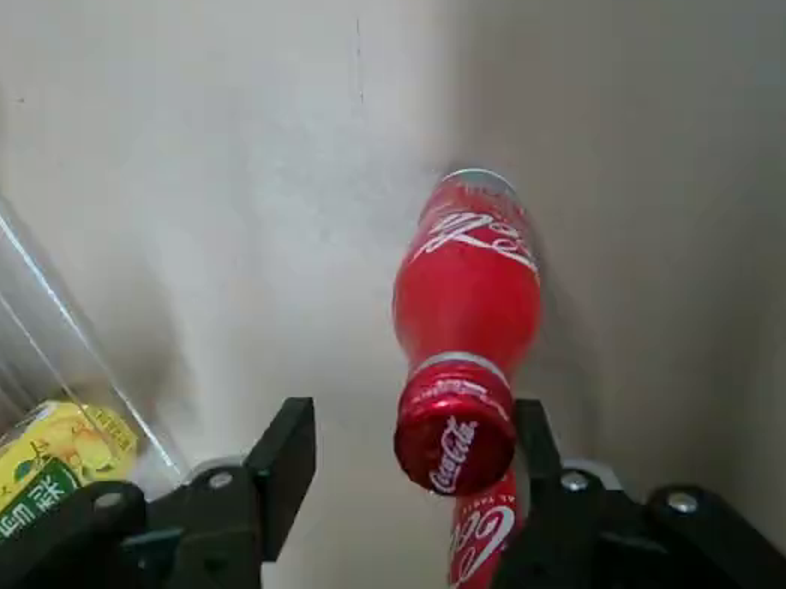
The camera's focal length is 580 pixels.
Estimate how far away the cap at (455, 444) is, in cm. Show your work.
Real size: about 3.1 cm
Edges: (455, 360), (455, 495)
Apparent size = 495 - 360 = 135 px
Distance = focal length * real size / apparent size = 580 * 3.1 / 135 = 13.3 cm
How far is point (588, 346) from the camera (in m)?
0.32
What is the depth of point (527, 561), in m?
0.08
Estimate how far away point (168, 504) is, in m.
0.10
